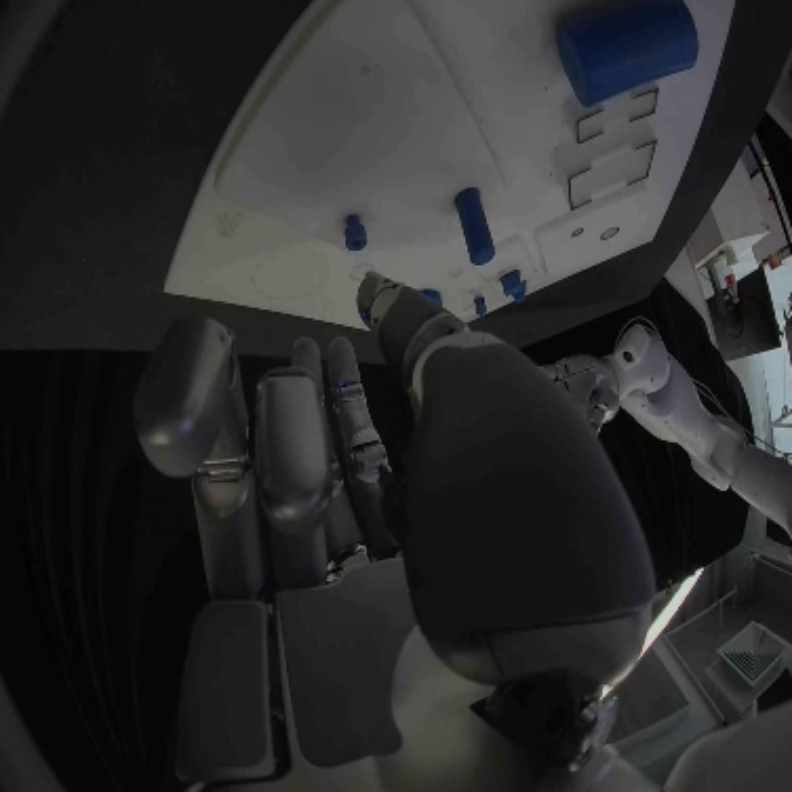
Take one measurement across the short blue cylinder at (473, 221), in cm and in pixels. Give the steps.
Physical span ≈ 3.8 cm
Opposite edges: (465, 191), (484, 262)
Apparent span = √((484 − 465)² + (262 − 191)²) = 73 px
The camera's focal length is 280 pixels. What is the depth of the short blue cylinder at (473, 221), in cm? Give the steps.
Distance = focal length × physical span ÷ apparent span = 280 × 3.8 ÷ 73 = 14.6 cm
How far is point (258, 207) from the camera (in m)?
0.12
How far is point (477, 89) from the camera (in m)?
0.11
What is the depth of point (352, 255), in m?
0.20
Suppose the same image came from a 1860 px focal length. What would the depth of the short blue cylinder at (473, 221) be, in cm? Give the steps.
Distance = focal length × physical span ÷ apparent span = 1860 × 3.8 ÷ 73 = 96.8 cm
